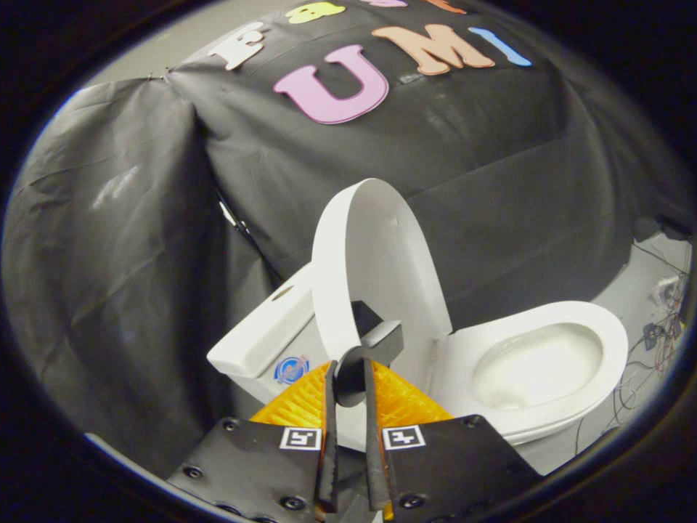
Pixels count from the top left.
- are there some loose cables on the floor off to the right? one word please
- yes
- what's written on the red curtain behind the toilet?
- the curtain is black, not red
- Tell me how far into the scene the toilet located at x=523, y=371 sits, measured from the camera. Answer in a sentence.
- The toilet located at x=523, y=371 has a depth from the camera of 259 mm.
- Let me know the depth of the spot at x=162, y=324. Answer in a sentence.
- From where the picture was taken, the spot at x=162, y=324 is about 323 mm away.
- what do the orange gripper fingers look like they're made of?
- they look like some kind of flexible, slightly see-through plastic or rubber.
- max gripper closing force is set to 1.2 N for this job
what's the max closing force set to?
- 1.2 N
